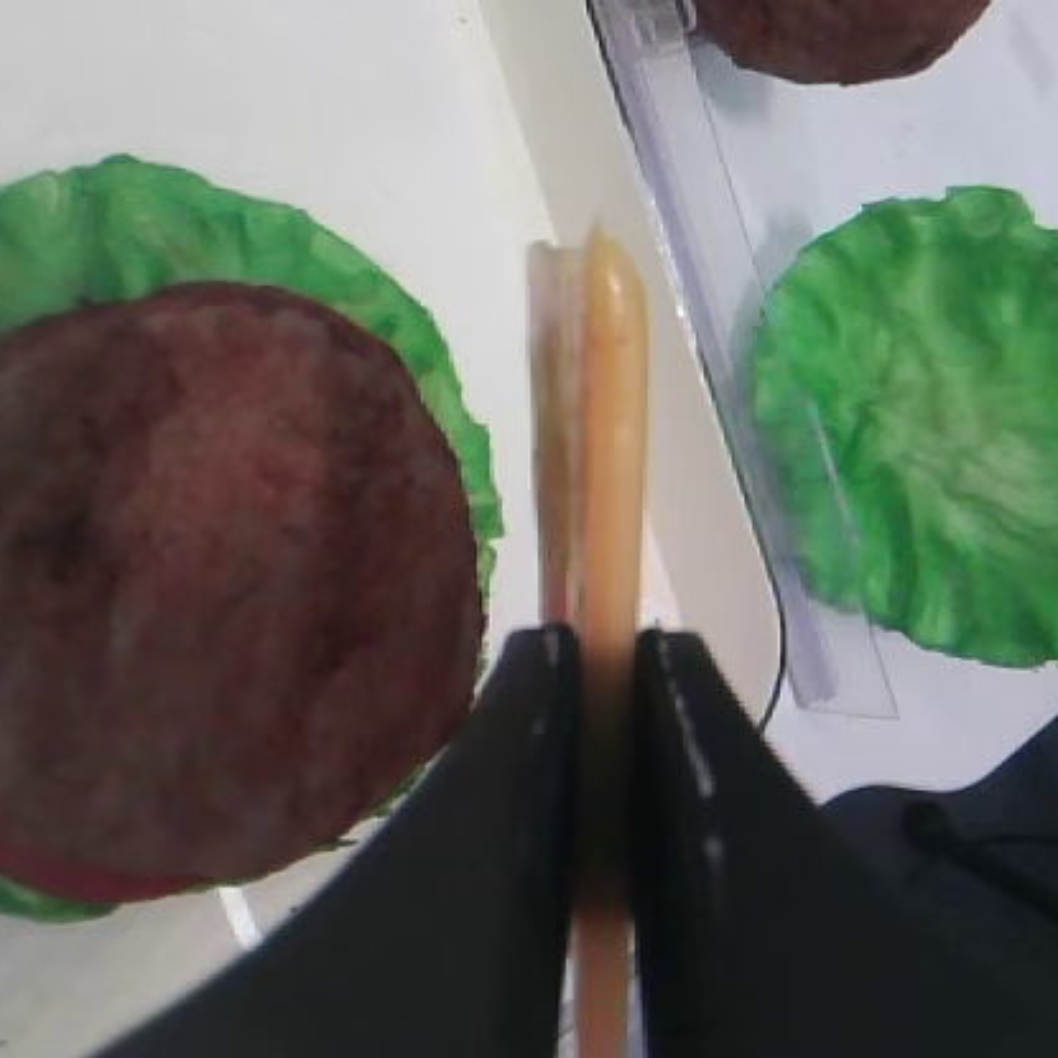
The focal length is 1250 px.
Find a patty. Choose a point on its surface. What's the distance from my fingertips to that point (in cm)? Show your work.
Where the fingertips would meet: pixel (608, 683), depth ≈ 12.1 cm
Patty: pixel (182, 590), depth ≈ 18.4 cm
Ahead = object depth - fingertip depth = 18.4 - 12.1 = 6.3 cm
Right of the fingertips ≈ -6.2 cm
Down from the fingertips ≈ 0.1 cm
Total distance = sqrt(ahead^2 + right^2 + down^2) = sqrt(6.3^2 + (-6.2)^2 + 0.1^2) = 8.8 cm
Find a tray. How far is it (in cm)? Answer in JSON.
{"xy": [335, 26], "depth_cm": 25.3}
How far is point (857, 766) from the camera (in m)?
0.329
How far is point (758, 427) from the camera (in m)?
0.303
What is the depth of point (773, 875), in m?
0.076
